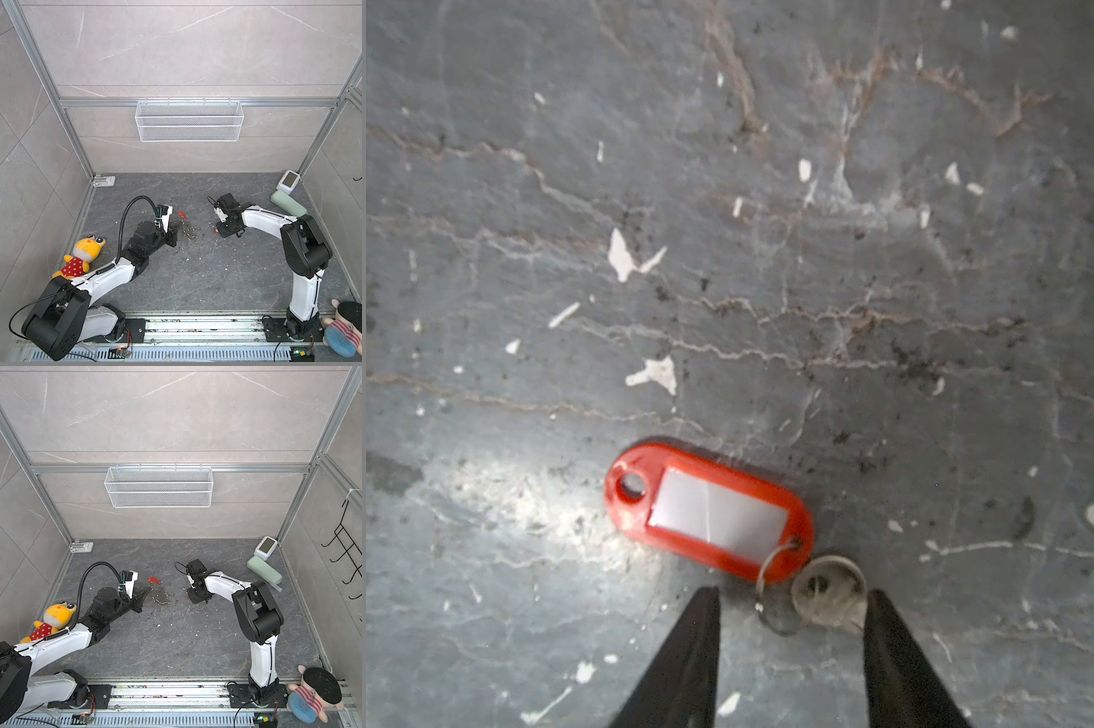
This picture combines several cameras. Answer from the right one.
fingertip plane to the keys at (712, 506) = 11 mm.
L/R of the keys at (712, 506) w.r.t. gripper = Left.
